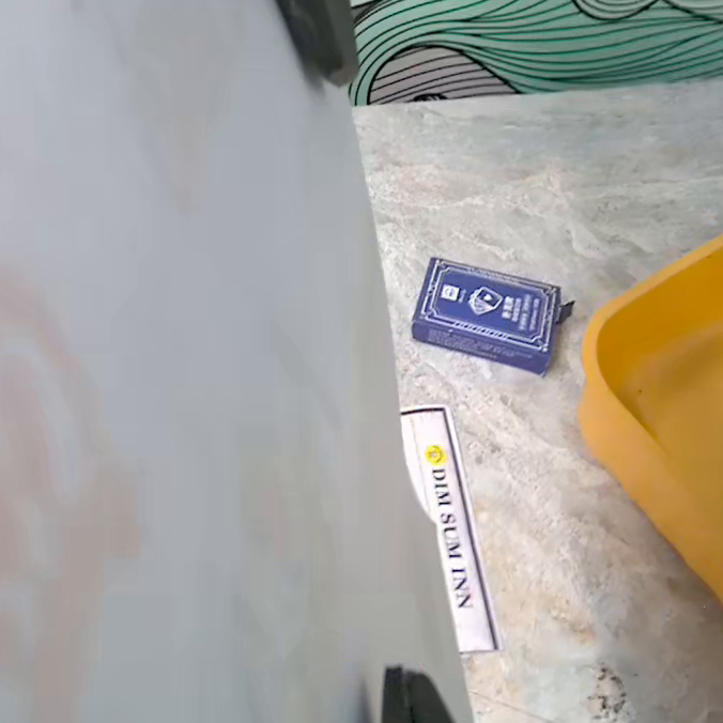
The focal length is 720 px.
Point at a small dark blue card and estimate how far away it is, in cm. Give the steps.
Location: (485, 313)
Opposite edges: (419, 295), (554, 331)
Span in the image = √((554 - 419)² + (331 - 295)²) = 140 px
Actual span ≈ 9.2 cm
Distance = focal length × actual span / span in the image = 720 × 9.2 / 140 = 47.3 cm
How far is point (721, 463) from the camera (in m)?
0.44
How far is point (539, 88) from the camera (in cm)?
73.7
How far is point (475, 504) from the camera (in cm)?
42.3
